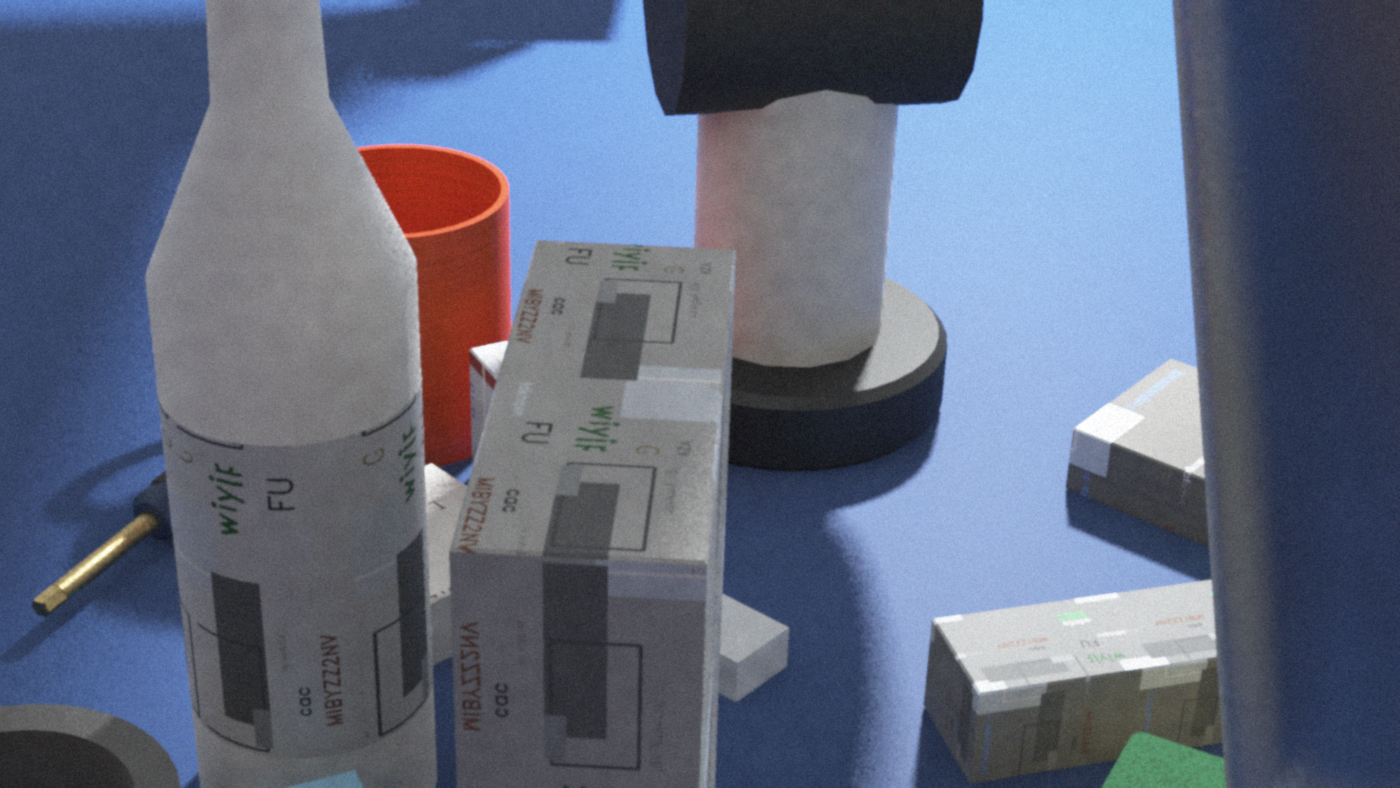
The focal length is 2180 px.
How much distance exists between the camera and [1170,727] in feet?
2.398

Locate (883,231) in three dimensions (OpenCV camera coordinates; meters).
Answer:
(0.075, -0.066, 0.889)

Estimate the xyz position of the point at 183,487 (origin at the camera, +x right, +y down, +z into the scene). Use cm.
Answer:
(-14.8, 2.7, 62.6)

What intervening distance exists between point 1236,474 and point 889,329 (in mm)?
492

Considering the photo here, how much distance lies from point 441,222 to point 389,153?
3.7cm

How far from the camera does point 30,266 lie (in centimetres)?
103.2

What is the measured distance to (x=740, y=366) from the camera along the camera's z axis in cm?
89.2

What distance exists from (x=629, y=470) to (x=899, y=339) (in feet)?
1.385

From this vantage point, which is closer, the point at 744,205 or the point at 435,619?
the point at 435,619

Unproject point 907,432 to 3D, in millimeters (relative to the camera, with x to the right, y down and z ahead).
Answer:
(86, 16, 900)

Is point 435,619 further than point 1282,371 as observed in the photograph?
Yes

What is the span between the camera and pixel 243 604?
0.633 metres

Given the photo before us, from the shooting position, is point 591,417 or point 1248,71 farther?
point 591,417

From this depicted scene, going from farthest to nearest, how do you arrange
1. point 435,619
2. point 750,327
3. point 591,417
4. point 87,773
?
point 750,327 > point 435,619 > point 87,773 > point 591,417

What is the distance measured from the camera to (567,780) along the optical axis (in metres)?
0.509

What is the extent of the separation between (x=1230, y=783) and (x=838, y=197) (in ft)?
1.367

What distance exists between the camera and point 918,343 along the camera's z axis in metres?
0.914

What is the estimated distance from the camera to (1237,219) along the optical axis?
1.342ft

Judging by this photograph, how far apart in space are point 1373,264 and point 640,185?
2.485 feet

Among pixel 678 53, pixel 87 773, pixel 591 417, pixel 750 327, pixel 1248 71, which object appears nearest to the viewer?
pixel 1248 71

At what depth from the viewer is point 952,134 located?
120.5 cm

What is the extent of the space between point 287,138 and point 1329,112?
0.976 feet

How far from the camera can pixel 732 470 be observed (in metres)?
0.888
